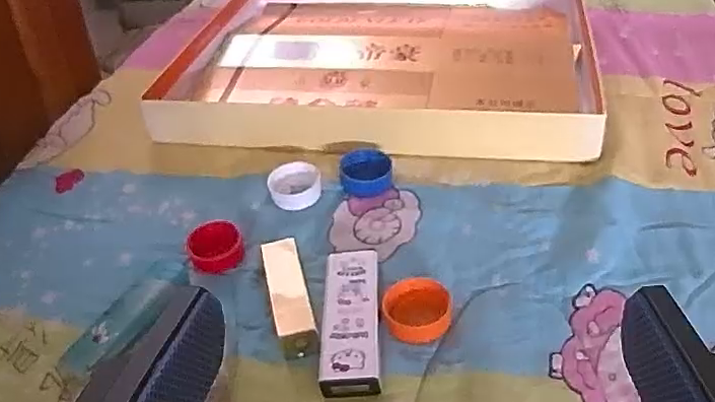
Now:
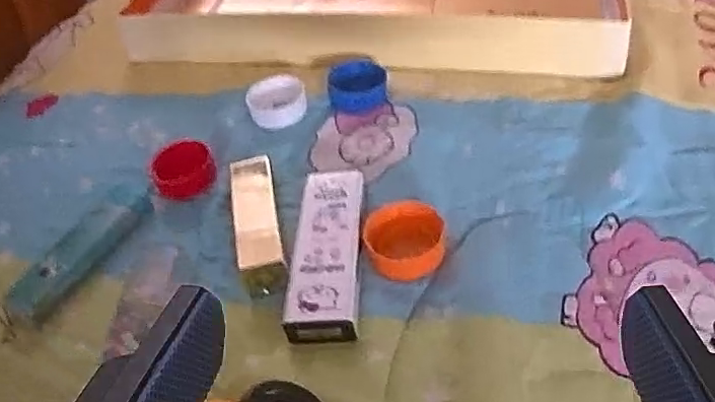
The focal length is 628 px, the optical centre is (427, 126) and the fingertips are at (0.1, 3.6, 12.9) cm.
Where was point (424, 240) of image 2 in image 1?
[434, 310]
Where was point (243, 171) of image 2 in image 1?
[273, 250]
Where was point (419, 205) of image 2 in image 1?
[428, 280]
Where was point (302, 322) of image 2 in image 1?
[335, 380]
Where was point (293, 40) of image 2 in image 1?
[305, 127]
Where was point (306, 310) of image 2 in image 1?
[339, 370]
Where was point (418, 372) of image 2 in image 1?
out of view
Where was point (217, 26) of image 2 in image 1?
[234, 113]
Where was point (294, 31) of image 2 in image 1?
[305, 119]
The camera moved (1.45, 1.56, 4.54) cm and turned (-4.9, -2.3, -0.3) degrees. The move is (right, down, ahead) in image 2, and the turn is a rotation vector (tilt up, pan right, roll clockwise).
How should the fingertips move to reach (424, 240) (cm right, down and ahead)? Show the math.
In image 1: (434, 310)
Lens distortion: small
Corrected for the turn = (434, 310) rotated by (4.9, 2.3, 0.3) degrees = (458, 253)
Shift in x = 458 - 424 = 34 px
Pixels from centre = 458 - 427 = 31 px
Depth = (focal length * move right - pixels from centre * move ahead) / shift = (628 * 1.45 - 31 * 4.54) / 34 = (910.6 - 140.74) / 34 = 769.86 / 34 = 22.6 cm
Right of the camera = (x - centre x) * depth / focal length = (424 - 427) * 22.6 / 628 = -0.1 cm
Down from the camera = (y - centre y) * depth / focal length = (240 - 126) * 22.6 / 628 = 4.1 cm
From the fingertips = (right, down, depth) - fingertips = (-0.1, 4.1, 22.6) - (0.1, 3.6, 12.9) = (-0.2, 0.5, 9.7) cm
If I closed now, would that point be between the fingertips? no
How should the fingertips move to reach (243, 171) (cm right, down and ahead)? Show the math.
In image 1: (273, 250)
Lens distortion: small
Corrected for the turn = (273, 250) rotated by (4.9, 2.3, 0.3) degrees = (301, 193)
Shift in x = 301 - 243 = 58 px
Pixels from centre = 301 - 427 = -126 px
Depth = (focal length * move right - pixels from centre * move ahead) / shift = (628 * 1.45 - (-126) * 4.54) / 58 = (910.6 - (-572.04)) / 58 = 1482.64 / 58 = 25.6 cm
Right of the camera ≈ -7.7 cm
Down from the camera ≈ 1.9 cm
From the fingertips = (right, down, depth) - fingertips = (-7.7, 1.9, 25.6) - (0.1, 3.6, 12.9) = (-7.8, -1.7, 12.7) cm
If I closed now, would that point be between the fingertips? no
